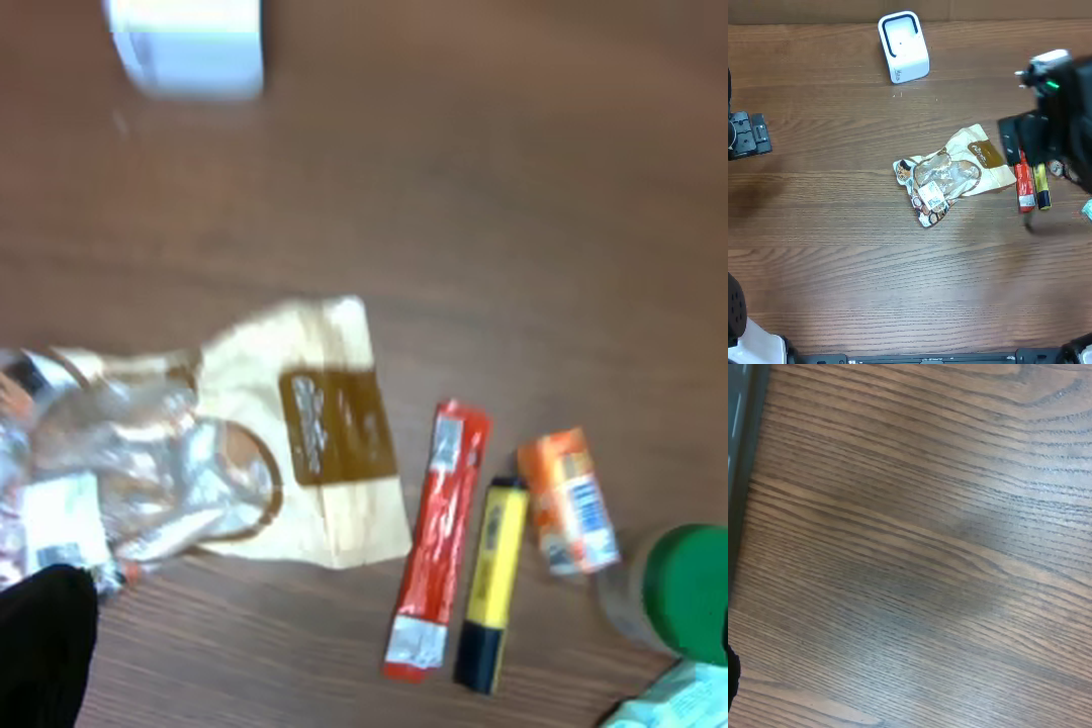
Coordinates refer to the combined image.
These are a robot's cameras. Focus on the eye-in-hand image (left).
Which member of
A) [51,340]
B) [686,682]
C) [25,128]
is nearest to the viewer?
[686,682]

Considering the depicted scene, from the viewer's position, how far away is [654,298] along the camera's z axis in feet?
1.402

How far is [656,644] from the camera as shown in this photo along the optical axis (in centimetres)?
32.2

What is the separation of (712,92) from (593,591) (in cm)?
37.5

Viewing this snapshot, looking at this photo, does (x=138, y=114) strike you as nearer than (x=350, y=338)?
No

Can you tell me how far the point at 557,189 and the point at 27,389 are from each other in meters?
0.353

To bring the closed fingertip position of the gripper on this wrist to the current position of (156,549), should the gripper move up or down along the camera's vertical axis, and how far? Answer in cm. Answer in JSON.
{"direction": "down", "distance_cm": 6.3}

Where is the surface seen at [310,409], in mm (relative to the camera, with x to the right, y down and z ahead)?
(-29, 26, 375)

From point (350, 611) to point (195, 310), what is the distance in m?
0.201

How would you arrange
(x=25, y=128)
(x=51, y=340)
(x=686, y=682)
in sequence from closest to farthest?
(x=686, y=682) → (x=51, y=340) → (x=25, y=128)

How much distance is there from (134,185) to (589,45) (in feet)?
1.123

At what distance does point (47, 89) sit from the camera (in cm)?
44.6

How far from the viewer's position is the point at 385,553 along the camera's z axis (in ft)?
1.198

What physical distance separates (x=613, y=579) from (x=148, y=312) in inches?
12.32

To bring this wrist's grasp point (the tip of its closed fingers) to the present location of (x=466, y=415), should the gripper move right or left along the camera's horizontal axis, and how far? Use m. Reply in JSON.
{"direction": "right", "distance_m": 0.055}

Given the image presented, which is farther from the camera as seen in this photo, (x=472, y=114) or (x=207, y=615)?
(x=472, y=114)

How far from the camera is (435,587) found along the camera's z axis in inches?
14.33

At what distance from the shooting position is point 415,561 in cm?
36.8

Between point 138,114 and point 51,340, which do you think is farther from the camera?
point 138,114

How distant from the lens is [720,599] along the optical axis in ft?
0.987

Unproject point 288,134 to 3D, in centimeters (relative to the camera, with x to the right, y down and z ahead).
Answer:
(-5.0, -15.5, 44.6)

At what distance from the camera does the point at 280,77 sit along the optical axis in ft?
1.500

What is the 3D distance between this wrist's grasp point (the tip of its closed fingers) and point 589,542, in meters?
0.271

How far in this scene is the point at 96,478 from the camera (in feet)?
1.158

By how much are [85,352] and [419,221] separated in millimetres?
220

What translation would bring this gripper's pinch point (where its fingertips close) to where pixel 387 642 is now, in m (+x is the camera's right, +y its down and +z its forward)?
(0.006, 0.121, 0.272)

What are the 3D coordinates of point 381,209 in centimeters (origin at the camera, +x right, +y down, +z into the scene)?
(1.2, -10.2, 43.5)
